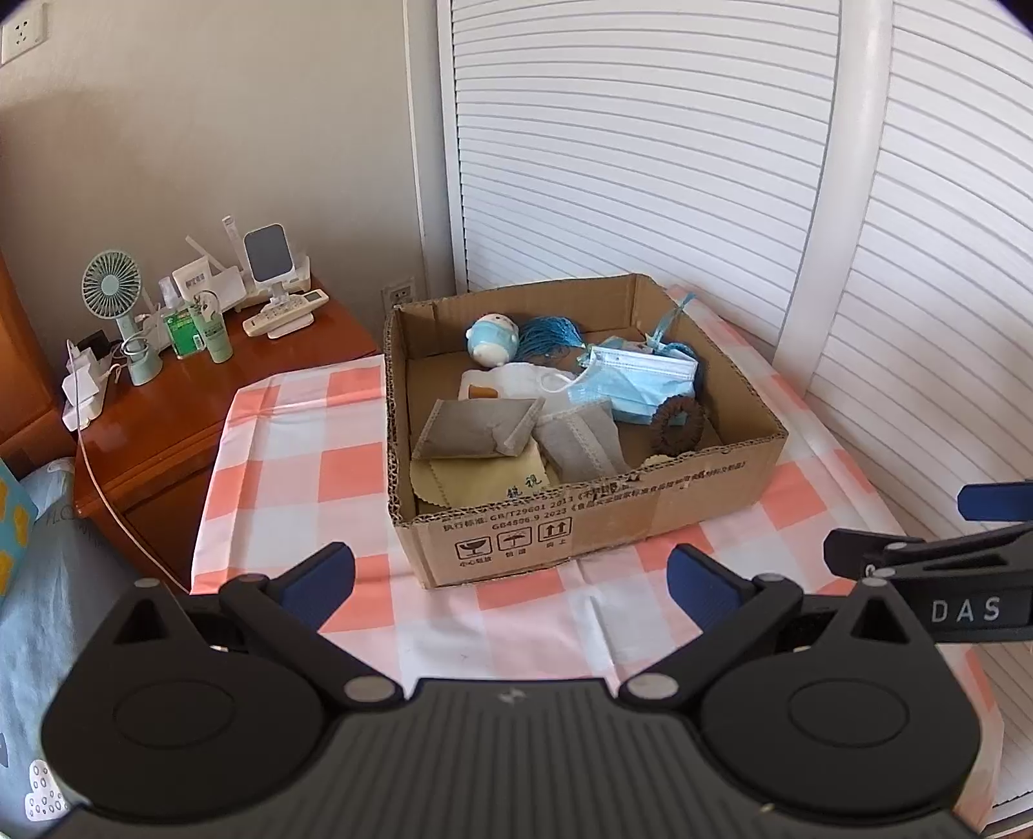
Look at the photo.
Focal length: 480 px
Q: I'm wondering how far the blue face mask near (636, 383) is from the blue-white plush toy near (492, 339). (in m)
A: 0.130 m
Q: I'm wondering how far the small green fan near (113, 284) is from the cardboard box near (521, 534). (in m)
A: 0.681 m
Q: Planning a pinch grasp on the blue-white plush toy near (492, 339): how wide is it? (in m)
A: 0.049 m
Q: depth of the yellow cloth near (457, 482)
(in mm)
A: 332 mm
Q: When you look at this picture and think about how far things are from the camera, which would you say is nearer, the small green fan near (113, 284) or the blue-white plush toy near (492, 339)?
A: The blue-white plush toy
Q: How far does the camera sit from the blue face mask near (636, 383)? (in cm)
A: 37.0 cm
